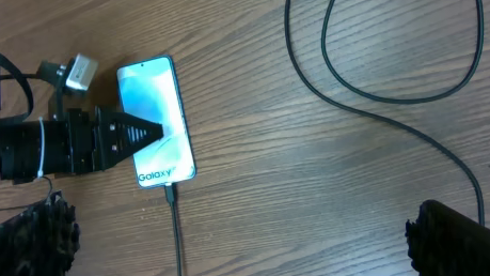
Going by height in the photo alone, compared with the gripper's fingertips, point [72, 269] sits lower.
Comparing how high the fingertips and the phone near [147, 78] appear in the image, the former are lower.
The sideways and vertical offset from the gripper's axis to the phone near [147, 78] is 13 cm to the left and 10 cm down.
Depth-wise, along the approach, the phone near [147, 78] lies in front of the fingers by 34 cm.
